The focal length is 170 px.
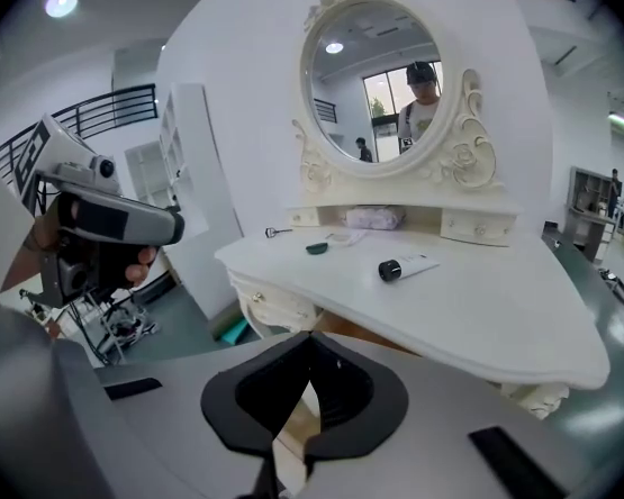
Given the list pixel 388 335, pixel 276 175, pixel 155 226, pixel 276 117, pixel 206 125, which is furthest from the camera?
pixel 206 125

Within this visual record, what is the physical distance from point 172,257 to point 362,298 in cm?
136.9

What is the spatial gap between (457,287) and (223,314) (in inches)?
57.98

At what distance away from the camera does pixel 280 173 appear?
781mm

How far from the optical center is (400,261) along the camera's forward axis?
270 millimetres

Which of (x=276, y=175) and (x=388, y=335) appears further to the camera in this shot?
(x=276, y=175)

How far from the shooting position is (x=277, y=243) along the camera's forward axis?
0.56 m

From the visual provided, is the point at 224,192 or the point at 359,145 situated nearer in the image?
the point at 359,145

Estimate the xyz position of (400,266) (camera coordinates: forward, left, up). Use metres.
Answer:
(0.257, -0.143, -0.028)

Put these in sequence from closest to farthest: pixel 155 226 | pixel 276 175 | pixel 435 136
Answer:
pixel 155 226, pixel 435 136, pixel 276 175

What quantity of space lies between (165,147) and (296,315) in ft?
6.81

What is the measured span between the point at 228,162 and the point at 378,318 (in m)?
1.29

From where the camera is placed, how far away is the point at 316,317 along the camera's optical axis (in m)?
0.34

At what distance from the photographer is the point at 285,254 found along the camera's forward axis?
18.15 inches

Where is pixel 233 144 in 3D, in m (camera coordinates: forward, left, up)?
(0.933, 0.504, 0.680)

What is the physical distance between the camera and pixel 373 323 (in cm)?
21.3

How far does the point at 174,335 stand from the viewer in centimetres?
118.1

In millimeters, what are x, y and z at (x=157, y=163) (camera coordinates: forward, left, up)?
(2398, 2989, 1684)

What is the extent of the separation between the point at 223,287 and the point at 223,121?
4.194ft

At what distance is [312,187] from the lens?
2.241ft

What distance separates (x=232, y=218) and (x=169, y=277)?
64.77 inches

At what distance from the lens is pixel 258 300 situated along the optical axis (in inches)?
18.11

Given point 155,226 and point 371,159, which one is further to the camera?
point 371,159
